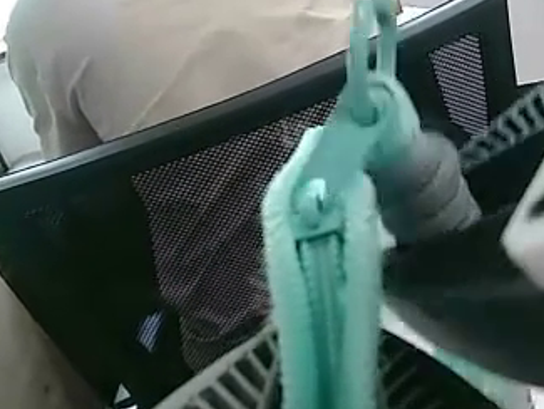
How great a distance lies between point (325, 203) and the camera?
0.126 meters

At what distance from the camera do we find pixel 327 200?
126 millimetres

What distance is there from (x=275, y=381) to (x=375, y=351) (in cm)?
1.6

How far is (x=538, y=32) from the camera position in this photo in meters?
2.760

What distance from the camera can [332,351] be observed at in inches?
4.51

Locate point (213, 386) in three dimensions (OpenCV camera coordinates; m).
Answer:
(-0.008, 0.026, 0.112)

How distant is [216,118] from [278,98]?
50 millimetres

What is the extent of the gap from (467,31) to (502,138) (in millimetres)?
485

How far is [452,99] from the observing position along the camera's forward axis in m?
0.624

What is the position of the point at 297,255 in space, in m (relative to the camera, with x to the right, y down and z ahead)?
(0.004, 0.008, 0.120)

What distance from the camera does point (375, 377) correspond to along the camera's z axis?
4.52 inches

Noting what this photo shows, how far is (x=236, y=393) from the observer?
111 millimetres

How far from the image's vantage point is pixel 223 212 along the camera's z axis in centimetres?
62.2

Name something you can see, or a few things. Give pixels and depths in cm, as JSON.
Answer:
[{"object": "pouch", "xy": [327, 322], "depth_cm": 11.7}]
